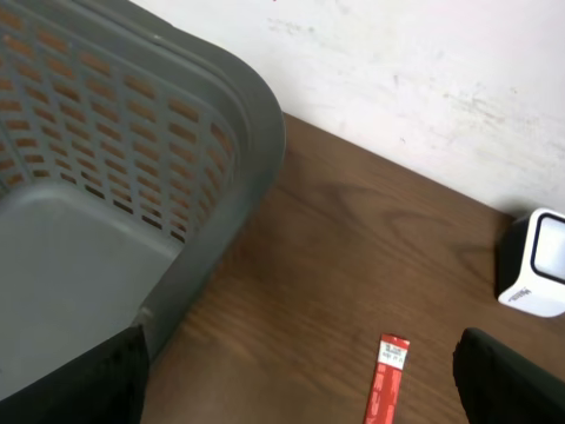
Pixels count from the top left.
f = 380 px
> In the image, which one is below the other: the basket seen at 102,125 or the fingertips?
the fingertips
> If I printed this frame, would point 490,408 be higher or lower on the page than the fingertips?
lower
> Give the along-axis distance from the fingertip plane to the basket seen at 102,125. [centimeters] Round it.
25 cm
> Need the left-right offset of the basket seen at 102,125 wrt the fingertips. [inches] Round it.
7 in to the left
